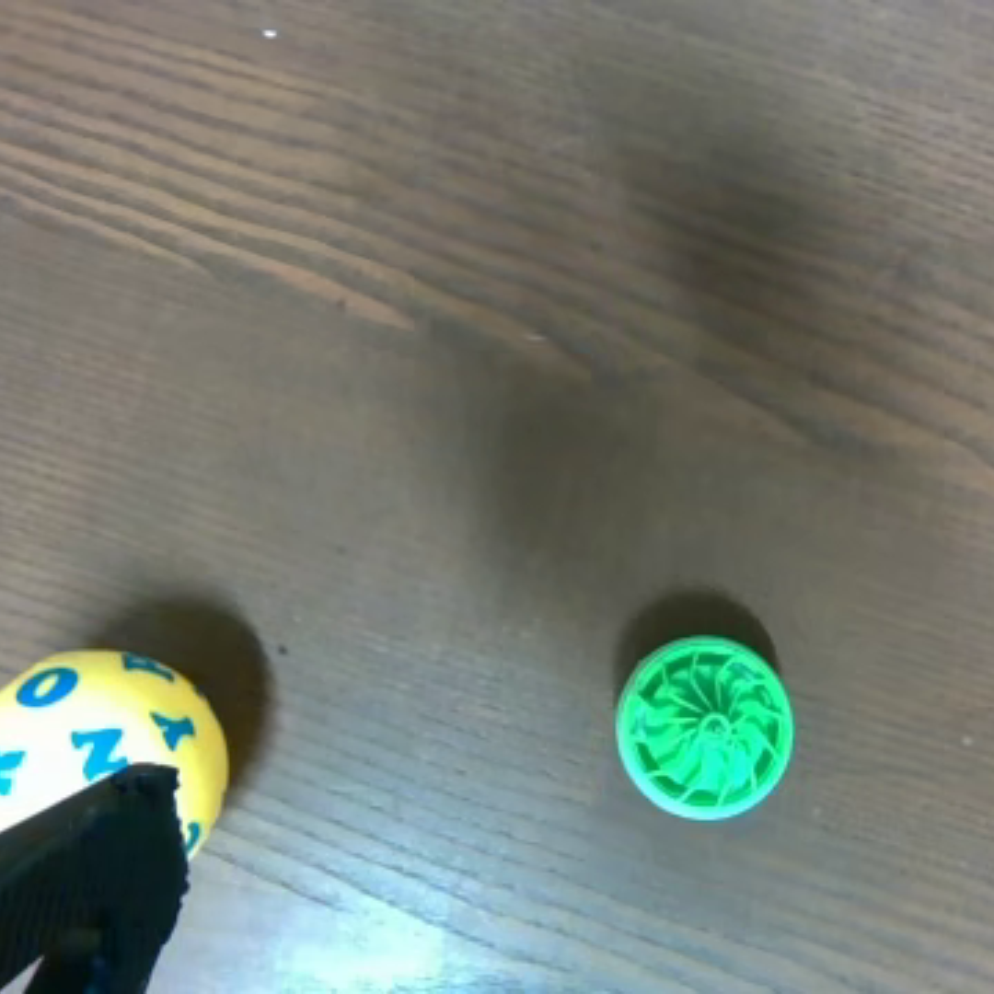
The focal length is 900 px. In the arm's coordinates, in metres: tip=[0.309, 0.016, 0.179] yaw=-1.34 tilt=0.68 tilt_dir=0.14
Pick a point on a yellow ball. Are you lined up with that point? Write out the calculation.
Yellow ball: pixel (98, 713)
Going straight down, the gripper lands at: (543, 736)
Offset right in the image: about -0.111 m
Offset up in the image: about 0.007 m
Image right, in the arm's axes = (cos(yaw), sin(yaw)) = (cos(-1.34), sin(-1.34)) = (0.229, -0.973)
Image up, in the arm's axes = (-sin(yaw), cos(yaw)) = (0.973, 0.229)
Move = offset right * image right + offset up * image up = -0.111 * (0.229, -0.973) + 0.007 * (0.973, 0.229) = (-0.019, 0.110) m
Target = tip + move = (0.309, 0.016) + (-0.019, 0.110) = (0.290, 0.126) m
Distance to move = sqrt((-0.019)^2 + 0.110^2) = 0.112 m
Lined up (within 0.02 m)? 0.112 >= 0.02, so no
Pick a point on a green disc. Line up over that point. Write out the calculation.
Green disc: pixel (705, 716)
Going straight down, the gripper lands at: (543, 736)
Offset right in the image: about 0.046 m
Offset up in the image: about 0.008 m
Image right, in the arm's axes = (cos(yaw), sin(yaw)) = (cos(-1.34), sin(-1.34)) = (0.229, -0.973)
Image up, in the arm's axes = (-sin(yaw), cos(yaw)) = (0.973, 0.229)
Move = offset right * image right + offset up * image up = 0.046 * (0.229, -0.973) + 0.008 * (0.973, 0.229) = (0.018, -0.043) m
Target = tip + move = (0.309, 0.016) + (0.018, -0.043) = (0.327, -0.027) m
Distance to move = sqrt(0.018^2 + (-0.043)^2) = 0.047 m
Lined up before moving (within 0.02 m)? 0.047 >= 0.02, so no
